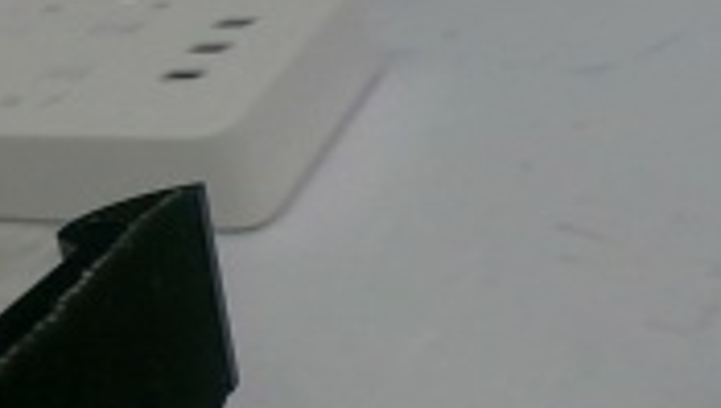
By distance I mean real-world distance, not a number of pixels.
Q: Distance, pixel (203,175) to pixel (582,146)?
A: About 9.8 cm.
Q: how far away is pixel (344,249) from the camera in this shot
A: About 23.1 cm.
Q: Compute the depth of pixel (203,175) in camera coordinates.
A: About 24.2 cm.
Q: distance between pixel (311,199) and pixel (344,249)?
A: About 2.5 cm.
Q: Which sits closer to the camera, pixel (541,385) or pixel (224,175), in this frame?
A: Pixel (541,385).
